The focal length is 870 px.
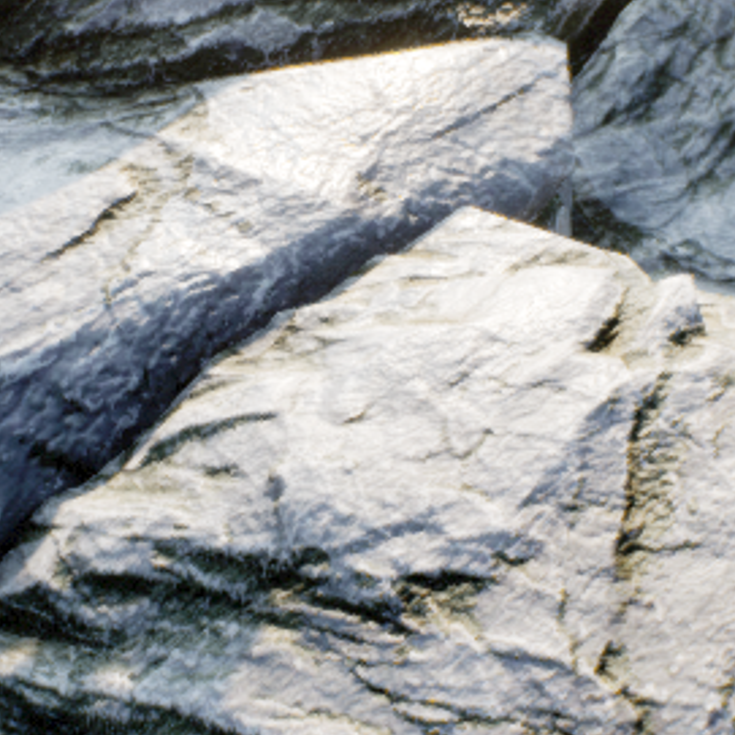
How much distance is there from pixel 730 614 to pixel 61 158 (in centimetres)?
594

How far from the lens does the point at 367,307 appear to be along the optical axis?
5.44 meters

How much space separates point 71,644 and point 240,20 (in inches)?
236

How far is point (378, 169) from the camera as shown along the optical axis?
633cm

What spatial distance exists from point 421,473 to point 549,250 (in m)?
1.77

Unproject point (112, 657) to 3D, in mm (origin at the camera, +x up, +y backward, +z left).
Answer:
(-1421, -4344, 1283)

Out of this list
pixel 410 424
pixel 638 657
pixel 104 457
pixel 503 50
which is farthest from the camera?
pixel 503 50

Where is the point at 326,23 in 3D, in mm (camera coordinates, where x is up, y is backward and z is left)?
(3325, -8062, 410)

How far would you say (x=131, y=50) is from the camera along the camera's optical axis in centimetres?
820

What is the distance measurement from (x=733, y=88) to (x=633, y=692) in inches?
283

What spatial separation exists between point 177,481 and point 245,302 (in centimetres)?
140

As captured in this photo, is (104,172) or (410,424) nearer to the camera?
(410,424)

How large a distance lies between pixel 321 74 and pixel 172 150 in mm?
1505

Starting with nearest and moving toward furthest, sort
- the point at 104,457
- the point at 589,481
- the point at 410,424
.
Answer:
the point at 589,481
the point at 410,424
the point at 104,457

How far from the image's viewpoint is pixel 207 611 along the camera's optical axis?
4.25 meters

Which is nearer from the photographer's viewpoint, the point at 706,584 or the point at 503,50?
the point at 706,584

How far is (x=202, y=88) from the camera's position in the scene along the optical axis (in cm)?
779

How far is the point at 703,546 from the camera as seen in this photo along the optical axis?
367 cm

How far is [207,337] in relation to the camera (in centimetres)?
560

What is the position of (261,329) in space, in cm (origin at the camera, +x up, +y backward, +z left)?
(27, -567, 72)

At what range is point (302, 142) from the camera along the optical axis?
6710mm

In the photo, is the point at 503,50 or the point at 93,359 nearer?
the point at 93,359

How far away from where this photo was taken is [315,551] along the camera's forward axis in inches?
158
